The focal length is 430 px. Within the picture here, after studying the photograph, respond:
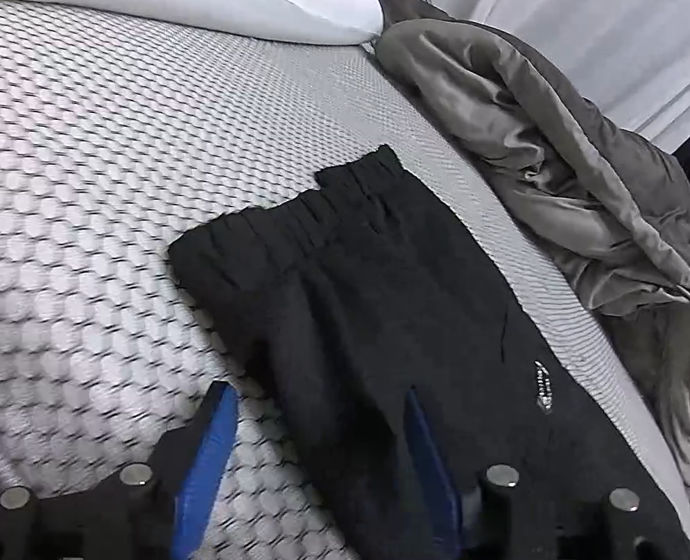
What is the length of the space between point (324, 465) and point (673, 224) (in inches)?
33.94

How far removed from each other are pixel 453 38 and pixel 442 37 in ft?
0.062

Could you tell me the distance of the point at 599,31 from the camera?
138.3 cm

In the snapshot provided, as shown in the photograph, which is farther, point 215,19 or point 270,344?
point 215,19

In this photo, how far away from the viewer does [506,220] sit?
70.6 centimetres

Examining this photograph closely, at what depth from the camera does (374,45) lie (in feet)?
2.435

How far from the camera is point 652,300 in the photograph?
0.695m

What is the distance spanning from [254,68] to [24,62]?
238 millimetres

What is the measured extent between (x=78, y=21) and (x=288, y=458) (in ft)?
0.984

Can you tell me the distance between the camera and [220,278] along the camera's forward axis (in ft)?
0.520

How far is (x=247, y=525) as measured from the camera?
4.80 inches

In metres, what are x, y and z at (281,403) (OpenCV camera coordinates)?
(-0.023, 0.045, 0.148)

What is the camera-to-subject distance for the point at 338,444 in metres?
0.146

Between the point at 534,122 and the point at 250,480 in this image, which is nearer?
the point at 250,480

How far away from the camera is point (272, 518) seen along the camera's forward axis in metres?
0.129

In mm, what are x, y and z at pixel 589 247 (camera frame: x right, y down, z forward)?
(461, -64, 706)

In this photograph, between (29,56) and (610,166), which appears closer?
(29,56)

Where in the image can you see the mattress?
(7,179)
